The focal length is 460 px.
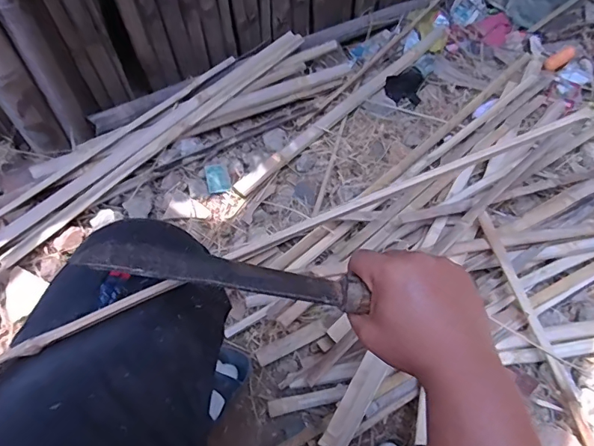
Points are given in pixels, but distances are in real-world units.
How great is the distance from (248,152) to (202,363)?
0.640 meters

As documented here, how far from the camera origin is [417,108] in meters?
1.111

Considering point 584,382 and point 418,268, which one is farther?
point 584,382

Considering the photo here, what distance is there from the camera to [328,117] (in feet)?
3.491

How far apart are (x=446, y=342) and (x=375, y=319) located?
5.8cm

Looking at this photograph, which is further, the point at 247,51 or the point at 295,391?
the point at 247,51

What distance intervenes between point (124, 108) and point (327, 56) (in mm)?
506

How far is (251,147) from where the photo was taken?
1.015 meters

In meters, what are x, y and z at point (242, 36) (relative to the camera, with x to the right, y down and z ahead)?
(-0.125, -0.431, 1.053)

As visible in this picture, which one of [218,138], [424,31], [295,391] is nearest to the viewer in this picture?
[295,391]

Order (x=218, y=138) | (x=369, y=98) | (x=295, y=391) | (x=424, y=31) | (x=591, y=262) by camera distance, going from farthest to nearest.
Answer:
1. (x=424, y=31)
2. (x=369, y=98)
3. (x=218, y=138)
4. (x=591, y=262)
5. (x=295, y=391)

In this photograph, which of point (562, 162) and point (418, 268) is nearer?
point (418, 268)

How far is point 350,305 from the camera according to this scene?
0.371 m

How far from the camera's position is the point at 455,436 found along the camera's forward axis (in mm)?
291

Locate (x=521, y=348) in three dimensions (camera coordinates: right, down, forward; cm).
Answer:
(37.8, 21.1, 77.0)

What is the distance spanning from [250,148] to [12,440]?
0.744 m

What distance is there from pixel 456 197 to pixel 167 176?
1.923 feet

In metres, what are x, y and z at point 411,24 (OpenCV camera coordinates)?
(0.305, -0.531, 1.218)

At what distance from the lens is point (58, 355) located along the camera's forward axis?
38.4 cm

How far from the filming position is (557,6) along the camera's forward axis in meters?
1.315

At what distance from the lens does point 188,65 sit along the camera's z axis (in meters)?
1.033

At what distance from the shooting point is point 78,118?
3.088 ft

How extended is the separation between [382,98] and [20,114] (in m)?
0.778
